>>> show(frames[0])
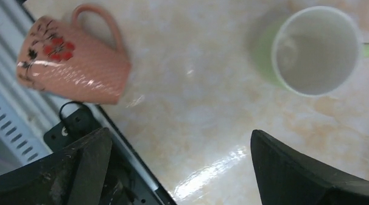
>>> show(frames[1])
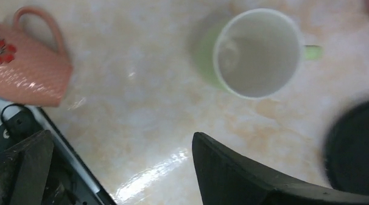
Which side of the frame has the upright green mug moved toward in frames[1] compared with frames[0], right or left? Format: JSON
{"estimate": "left"}
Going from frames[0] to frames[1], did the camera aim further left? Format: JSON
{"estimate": "no"}
